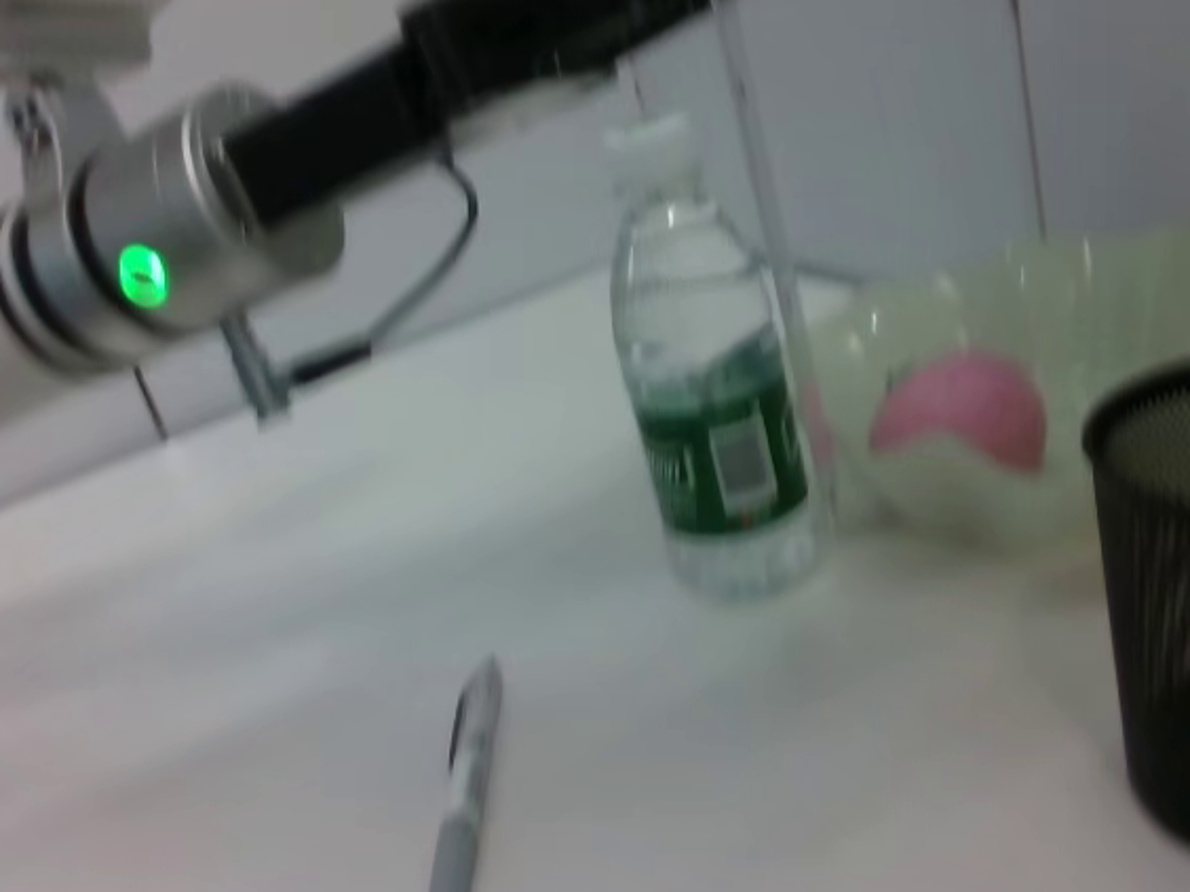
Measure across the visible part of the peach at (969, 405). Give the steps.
True span ≈ 5.9 cm
Endpoints: (887, 394), (1045, 417)
Span in the image = √((1045 − 887)² + (417 − 394)²) = 160 px
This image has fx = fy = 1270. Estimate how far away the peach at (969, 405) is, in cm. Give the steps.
Distance = focal length × true span / span in the image = 1270 × 5.9 / 160 = 46.8 cm
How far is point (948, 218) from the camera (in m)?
0.692
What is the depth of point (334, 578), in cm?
60.9
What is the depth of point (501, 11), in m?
0.335
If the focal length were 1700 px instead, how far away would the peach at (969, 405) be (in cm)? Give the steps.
Distance = focal length × true span / span in the image = 1700 × 5.9 / 160 = 62.7 cm
